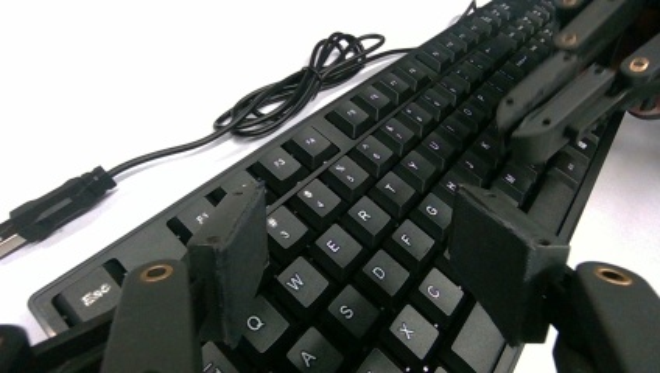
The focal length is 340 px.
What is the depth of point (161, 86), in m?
0.184
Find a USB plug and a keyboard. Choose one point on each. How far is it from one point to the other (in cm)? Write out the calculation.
USB plug: pixel (47, 213), depth ≈ 12.3 cm
Keyboard: pixel (365, 306), depth ≈ 11.5 cm
Gap across the image ≈ 12.0 cm
Depth gap = 12.3 − 11.5 = 0.8 cm
Total distance = √(gap across the image² + depth gap²) = √(12.0² + 0.8²) = 12.0 cm
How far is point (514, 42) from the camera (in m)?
0.241
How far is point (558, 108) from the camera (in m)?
0.127
